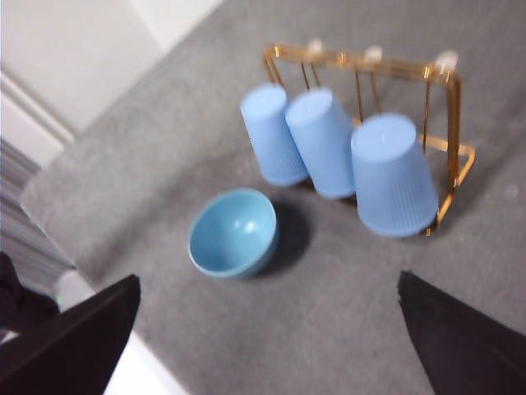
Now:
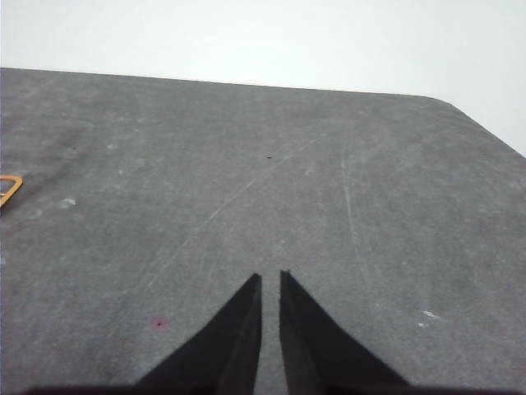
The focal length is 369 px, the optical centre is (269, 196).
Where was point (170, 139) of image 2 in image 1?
hidden
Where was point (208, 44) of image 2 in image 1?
out of view
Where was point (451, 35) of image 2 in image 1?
out of view
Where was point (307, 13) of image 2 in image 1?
out of view
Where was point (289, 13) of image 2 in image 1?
out of view
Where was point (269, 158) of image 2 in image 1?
hidden
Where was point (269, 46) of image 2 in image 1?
out of view
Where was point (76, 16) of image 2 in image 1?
out of view
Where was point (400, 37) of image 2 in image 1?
out of view
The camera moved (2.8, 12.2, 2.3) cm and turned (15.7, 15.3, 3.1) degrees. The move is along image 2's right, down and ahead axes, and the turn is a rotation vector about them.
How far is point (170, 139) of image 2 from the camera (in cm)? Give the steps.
In image 1: hidden, so can't triangulate
Depth by eye ≈ 48.1 cm
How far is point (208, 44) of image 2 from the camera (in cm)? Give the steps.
In image 1: out of view, so can't triangulate
Depth by eye ≈ 66.4 cm
